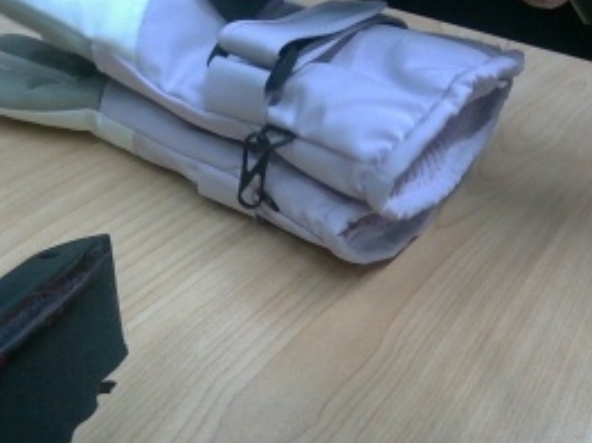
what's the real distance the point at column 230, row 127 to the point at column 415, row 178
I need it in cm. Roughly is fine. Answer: 7
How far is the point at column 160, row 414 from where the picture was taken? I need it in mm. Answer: 131
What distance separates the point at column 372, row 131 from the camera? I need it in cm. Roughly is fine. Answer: 15
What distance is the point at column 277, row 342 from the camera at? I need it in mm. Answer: 151
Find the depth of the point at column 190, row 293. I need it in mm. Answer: 166
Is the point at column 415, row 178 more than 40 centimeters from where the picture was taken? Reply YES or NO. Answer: NO
